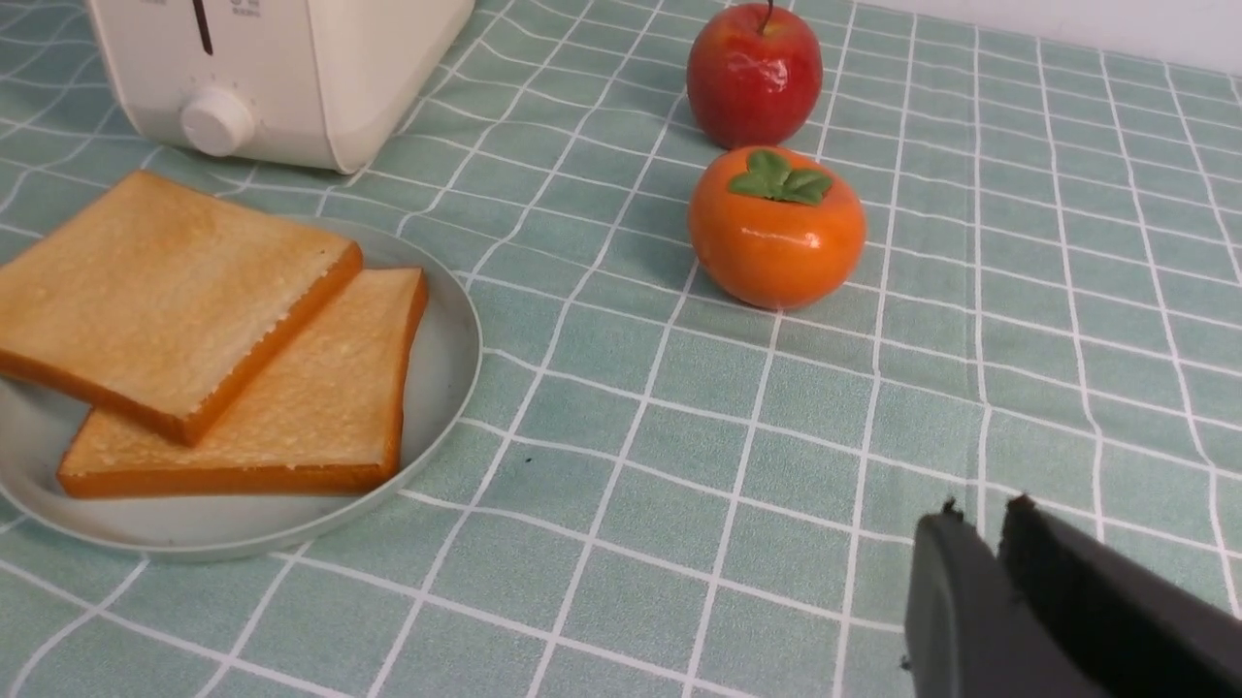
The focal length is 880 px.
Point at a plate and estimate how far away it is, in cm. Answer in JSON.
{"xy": [191, 529], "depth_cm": 31.8}
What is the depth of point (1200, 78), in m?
0.661
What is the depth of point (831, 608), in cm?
31.8
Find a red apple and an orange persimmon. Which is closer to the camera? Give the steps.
Red apple: pixel (757, 64), depth: about 49.1 cm
Orange persimmon: pixel (778, 221), depth: about 39.7 cm
Compare the depths: 39.7 < 49.1
Closer to the camera: orange persimmon
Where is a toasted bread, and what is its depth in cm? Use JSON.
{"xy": [157, 299], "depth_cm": 35.5}
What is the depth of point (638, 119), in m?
0.556
